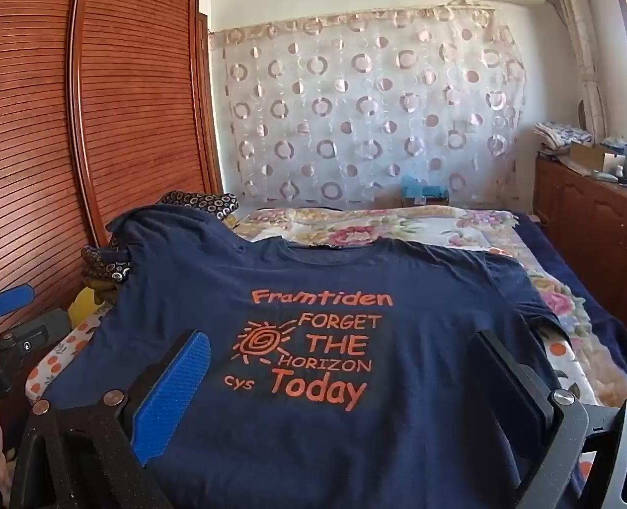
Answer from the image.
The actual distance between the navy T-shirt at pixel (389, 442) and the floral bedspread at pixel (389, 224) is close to one hundred twenty-seven centimetres.
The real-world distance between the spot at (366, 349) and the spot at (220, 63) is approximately two hundred forty-nine centimetres.
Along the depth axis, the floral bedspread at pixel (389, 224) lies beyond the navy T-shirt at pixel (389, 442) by one hundred twenty centimetres.
